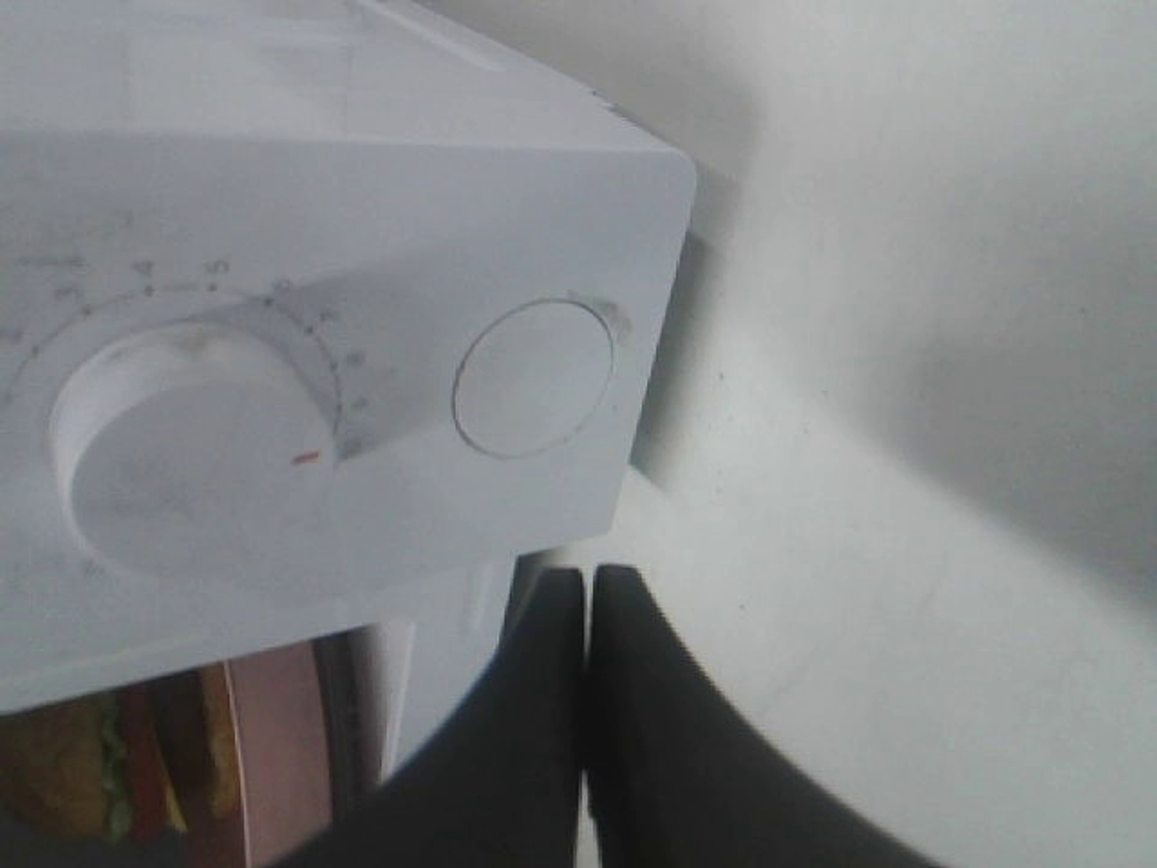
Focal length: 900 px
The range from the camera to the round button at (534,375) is 17.7 centimeters.
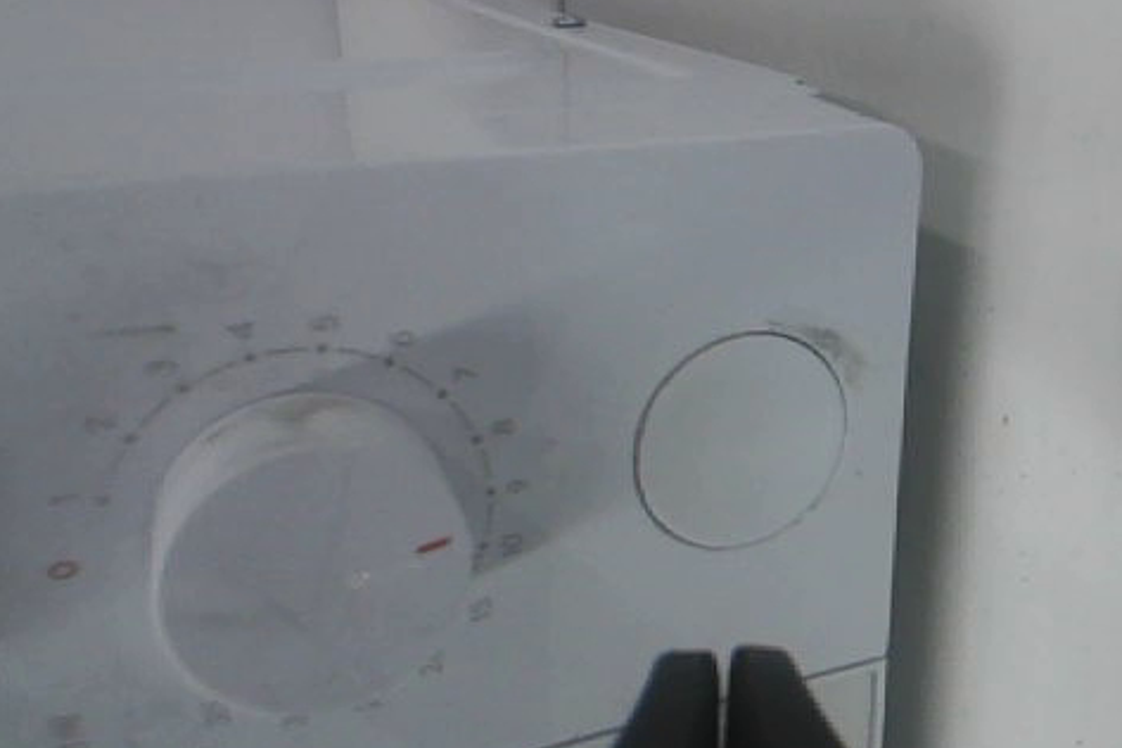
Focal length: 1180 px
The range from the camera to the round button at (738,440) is 18.1 centimeters.
